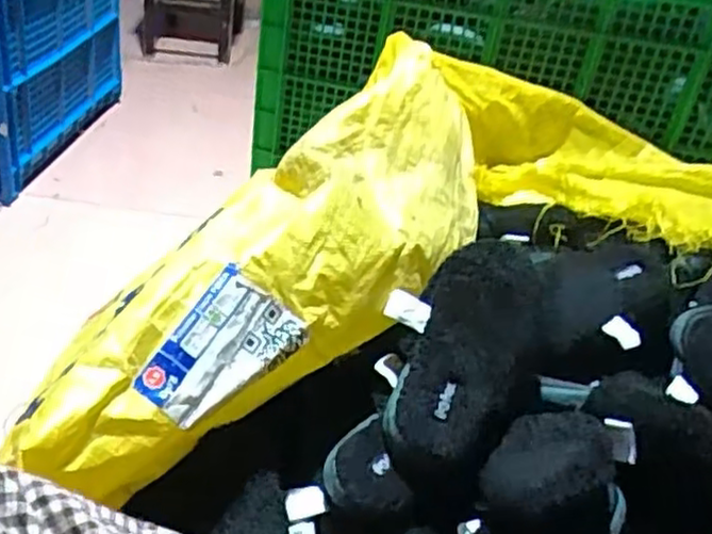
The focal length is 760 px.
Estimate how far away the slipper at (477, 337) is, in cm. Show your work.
Edges: (507, 241), (436, 460)
Physical size parallel to the image plane: about 20.6 cm
Size in pixels = sqrt((507 - 436)^2 + (460 - 241)^2) = 230 px
Distance = focal length * physical size / size in pixels = 760 * 20.6 / 230 = 68.1 cm
